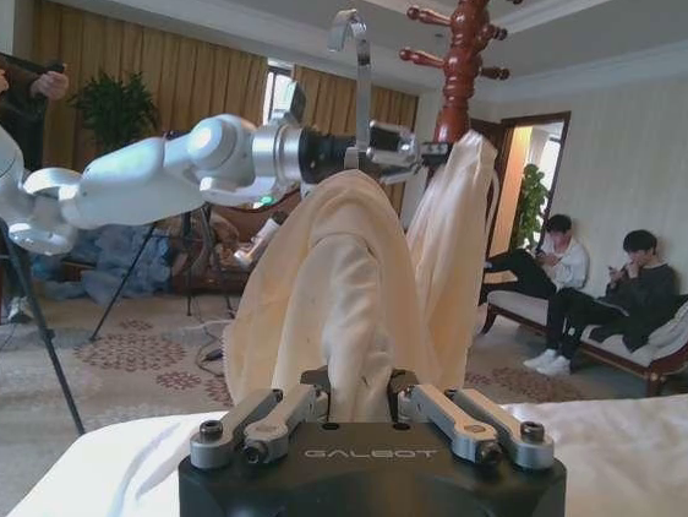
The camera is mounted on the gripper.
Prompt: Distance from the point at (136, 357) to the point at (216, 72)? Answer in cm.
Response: 339.6

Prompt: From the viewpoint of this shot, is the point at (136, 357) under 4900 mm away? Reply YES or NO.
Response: YES

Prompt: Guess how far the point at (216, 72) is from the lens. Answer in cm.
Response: 488.4

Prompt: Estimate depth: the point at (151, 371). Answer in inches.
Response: 93.1

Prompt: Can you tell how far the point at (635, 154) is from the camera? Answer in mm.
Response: 3962

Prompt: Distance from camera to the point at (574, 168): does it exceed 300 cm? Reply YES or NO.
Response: YES

